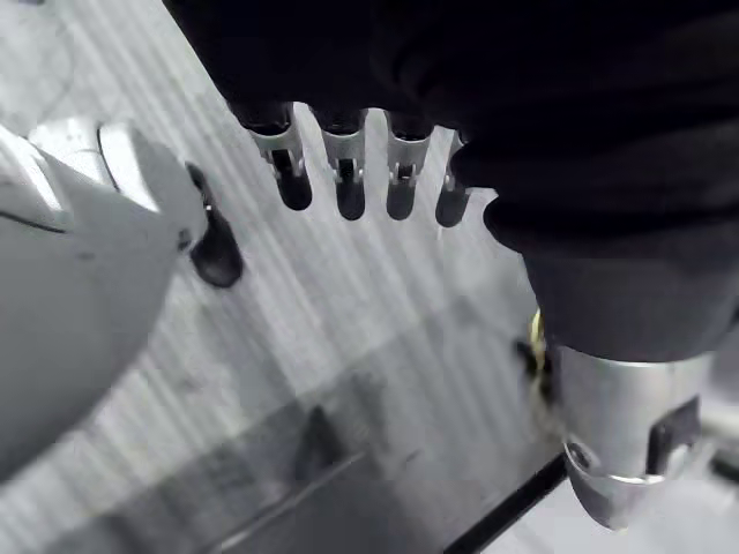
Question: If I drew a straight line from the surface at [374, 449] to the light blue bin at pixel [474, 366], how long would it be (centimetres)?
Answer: I don't see a light blue bin.

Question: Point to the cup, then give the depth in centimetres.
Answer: I can't see the cup here.

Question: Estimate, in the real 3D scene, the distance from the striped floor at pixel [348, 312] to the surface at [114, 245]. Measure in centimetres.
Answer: 44.3 centimeters

